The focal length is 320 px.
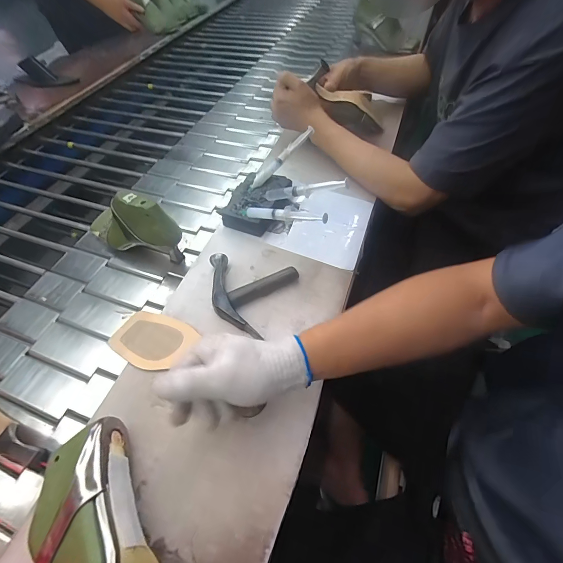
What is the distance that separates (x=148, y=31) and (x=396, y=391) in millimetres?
1675

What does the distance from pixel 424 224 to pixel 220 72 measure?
3.120 ft

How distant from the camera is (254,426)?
38.1cm

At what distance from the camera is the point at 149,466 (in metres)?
0.357

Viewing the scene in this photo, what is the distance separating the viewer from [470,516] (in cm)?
31.6

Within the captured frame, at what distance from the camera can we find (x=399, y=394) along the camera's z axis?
0.509 meters

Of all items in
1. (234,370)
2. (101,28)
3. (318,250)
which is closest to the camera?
(234,370)

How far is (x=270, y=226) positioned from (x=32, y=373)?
17.20 inches

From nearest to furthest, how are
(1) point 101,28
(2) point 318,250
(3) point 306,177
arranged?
(2) point 318,250 → (3) point 306,177 → (1) point 101,28

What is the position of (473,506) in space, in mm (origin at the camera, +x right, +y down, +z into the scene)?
(188, 219, 315)

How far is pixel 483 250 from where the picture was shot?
0.749 meters

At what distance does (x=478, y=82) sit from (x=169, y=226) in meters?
0.507

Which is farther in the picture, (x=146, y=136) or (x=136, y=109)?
(x=136, y=109)

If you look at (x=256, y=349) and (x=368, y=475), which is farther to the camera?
(x=368, y=475)

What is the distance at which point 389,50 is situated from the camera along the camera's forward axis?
3.669 feet

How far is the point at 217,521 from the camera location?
1.074 ft

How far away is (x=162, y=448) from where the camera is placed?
0.367 metres

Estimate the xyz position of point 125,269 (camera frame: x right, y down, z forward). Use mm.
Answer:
(-293, -22, 607)

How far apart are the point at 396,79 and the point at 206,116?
0.543 m

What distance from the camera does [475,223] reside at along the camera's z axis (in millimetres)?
723

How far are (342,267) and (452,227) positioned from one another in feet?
1.238

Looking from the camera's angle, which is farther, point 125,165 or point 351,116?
point 125,165

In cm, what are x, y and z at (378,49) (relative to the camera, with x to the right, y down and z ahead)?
(33.5, -79.8, 111.1)
